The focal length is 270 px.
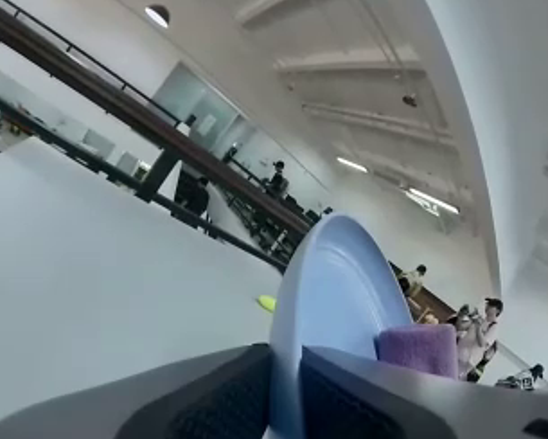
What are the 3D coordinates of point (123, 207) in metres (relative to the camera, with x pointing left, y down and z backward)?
(0.396, -0.030, -0.659)

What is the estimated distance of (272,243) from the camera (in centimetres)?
474.6

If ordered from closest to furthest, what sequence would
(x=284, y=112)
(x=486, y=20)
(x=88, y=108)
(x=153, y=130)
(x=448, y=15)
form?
(x=153, y=130) < (x=448, y=15) < (x=486, y=20) < (x=88, y=108) < (x=284, y=112)

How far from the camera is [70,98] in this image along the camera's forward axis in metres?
4.632

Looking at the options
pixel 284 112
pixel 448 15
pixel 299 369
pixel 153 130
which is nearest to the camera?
pixel 299 369

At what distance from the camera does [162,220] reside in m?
0.783

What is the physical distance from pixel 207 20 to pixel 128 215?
651.4 cm

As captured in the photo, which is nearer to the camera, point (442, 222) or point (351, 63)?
point (351, 63)

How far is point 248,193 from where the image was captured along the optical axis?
41.79 inches

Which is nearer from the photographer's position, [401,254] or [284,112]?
[401,254]

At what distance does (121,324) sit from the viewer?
34.8 centimetres

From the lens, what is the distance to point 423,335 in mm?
194

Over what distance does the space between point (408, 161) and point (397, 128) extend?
121.4 centimetres

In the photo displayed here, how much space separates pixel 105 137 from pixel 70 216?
6.131 metres

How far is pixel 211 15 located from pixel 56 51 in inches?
245.89

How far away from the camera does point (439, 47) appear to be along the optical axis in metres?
1.159

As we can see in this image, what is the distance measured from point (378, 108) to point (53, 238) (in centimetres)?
564.0

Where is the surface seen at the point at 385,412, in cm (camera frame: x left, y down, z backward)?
(-3.1, 5.4, -6.4)

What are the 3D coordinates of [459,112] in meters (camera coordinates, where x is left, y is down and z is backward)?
(-1.190, -0.684, -1.487)

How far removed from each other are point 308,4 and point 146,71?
3.832 meters

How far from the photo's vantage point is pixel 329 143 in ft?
21.719

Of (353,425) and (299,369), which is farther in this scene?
(299,369)

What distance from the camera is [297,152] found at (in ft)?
21.697
